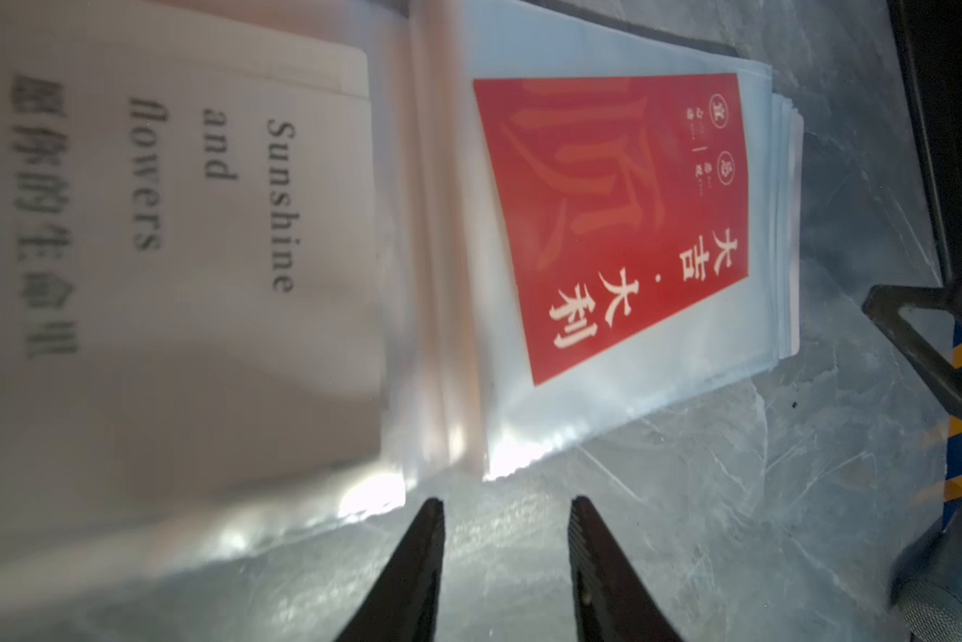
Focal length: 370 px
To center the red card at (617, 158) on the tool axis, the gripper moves 1.6 inches to the right and 2.9 inches up.
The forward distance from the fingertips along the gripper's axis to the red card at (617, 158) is 3.4 inches.
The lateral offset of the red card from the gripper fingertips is 1.6 inches to the right.
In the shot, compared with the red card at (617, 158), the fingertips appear lower.
